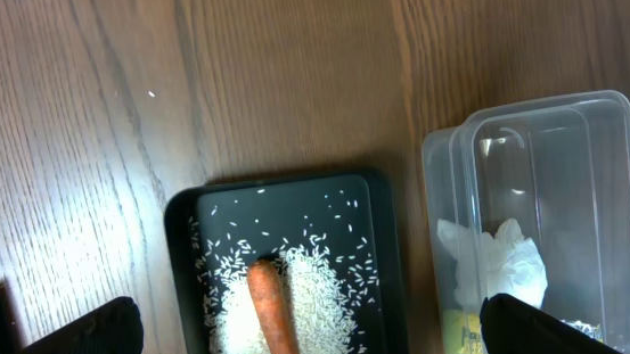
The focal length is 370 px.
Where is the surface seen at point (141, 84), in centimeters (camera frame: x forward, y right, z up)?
(31.6, -14.9, 7.9)

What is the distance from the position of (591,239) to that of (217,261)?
0.327 m

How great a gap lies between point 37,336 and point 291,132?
0.291 m

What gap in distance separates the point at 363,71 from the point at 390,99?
3.6cm

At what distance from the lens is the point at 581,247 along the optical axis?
329 mm

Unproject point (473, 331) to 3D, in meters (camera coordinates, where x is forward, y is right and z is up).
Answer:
(0.339, 0.146, -0.143)

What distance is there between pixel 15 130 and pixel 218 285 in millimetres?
216

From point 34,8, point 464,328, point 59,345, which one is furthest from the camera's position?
point 464,328

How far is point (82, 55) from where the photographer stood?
308mm

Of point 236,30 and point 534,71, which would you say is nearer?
point 236,30

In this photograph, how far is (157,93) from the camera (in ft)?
1.044

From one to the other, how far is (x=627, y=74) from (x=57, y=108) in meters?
0.541

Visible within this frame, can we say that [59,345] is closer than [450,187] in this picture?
Yes

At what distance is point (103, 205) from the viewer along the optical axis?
0.319 meters

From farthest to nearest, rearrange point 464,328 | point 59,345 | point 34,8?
point 464,328 → point 34,8 → point 59,345

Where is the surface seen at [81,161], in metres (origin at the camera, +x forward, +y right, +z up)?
(0.314, -0.201, 0.014)

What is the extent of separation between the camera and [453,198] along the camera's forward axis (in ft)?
1.016

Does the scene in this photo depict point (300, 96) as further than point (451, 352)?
No

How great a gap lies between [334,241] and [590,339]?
0.280 meters

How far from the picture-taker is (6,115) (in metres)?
0.303

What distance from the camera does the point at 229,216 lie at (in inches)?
13.04

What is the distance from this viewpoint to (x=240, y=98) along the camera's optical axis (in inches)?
12.91

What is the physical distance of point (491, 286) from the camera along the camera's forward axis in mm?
346
